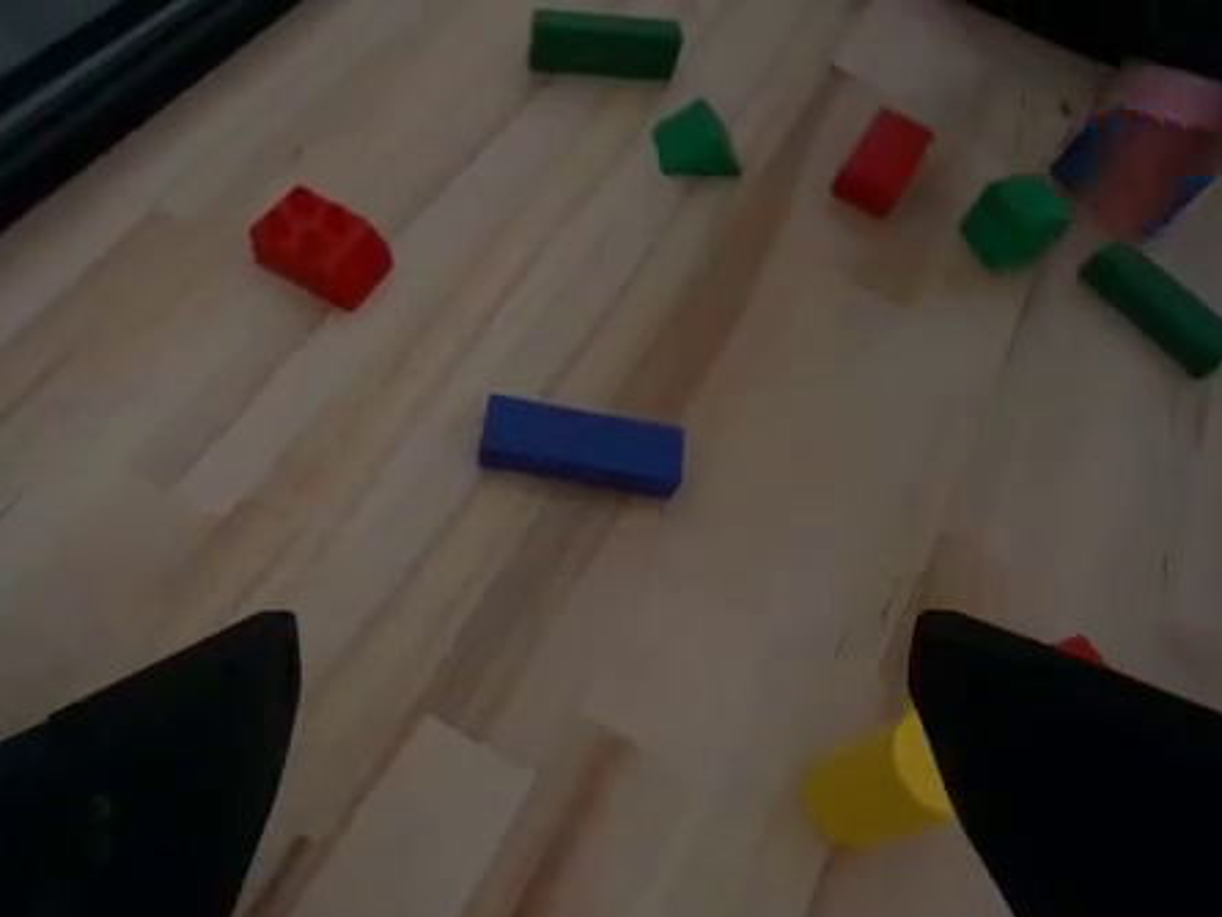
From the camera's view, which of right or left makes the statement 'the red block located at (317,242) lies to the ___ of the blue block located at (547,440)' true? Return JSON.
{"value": "left"}
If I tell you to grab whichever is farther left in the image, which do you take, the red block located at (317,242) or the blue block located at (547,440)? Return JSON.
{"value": "the red block"}
